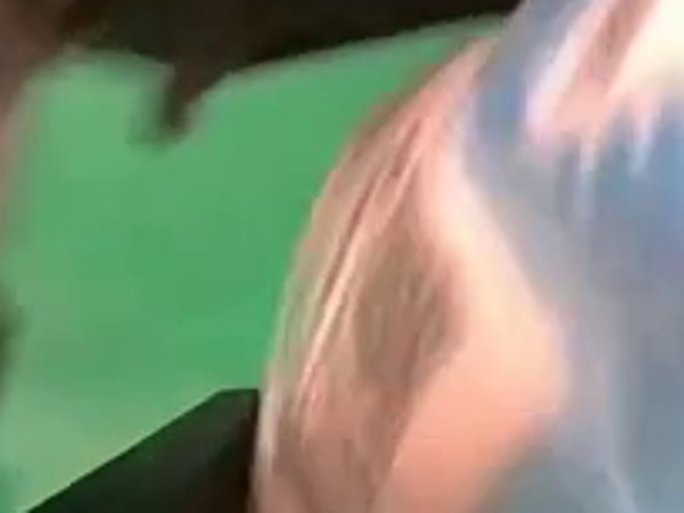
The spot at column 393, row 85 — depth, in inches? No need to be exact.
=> 8 in
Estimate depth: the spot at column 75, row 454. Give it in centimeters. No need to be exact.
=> 36 cm
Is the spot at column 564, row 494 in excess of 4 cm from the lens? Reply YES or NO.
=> YES
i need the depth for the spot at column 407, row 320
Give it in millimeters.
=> 90 mm
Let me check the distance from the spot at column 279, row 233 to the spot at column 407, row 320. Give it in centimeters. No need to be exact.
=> 15 cm
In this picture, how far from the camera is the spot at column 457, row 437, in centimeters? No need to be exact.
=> 9 cm
